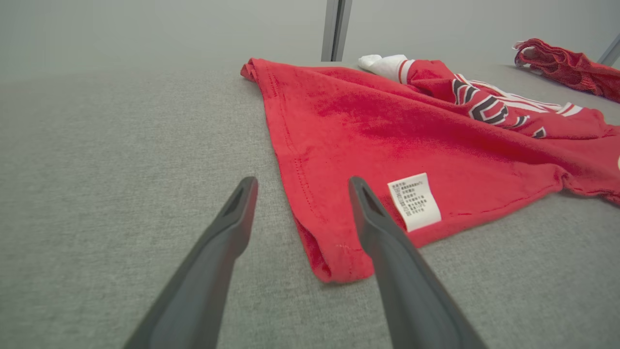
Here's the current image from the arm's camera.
[request] Does the camera see the spot at pixel column 415, row 46 from a shorter distance than the spot at pixel column 154, row 188? Write 1 for yes and 0 for no.
[reply] 0
[request] Give me the direct distance from the spot at pixel column 154, row 188 to the spot at pixel column 415, row 46. Give it in mm.
[reply] around 786 mm
[request] Estimate the distance that separates the spot at pixel column 472, row 259 and the spot at pixel column 513, row 280. Give it in mm.
[reply] around 25 mm
[request] I need the depth offset of the spot at pixel column 392, row 133 relative to the spot at pixel column 133, row 283, please. Give it in mm.
[reply] around 92 mm
[request] Camera-to-spot at pixel column 472, row 259 range (mm)?
[reply] around 143 mm
[request] How far would I have to move to get from the spot at pixel column 125, row 122 to the spot at pixel column 392, row 133 in a straight line (mm)?
[reply] around 247 mm
[request] Which is the more faraway one, the spot at pixel column 513, row 280 or the spot at pixel column 125, row 122?
[reply] the spot at pixel column 125, row 122
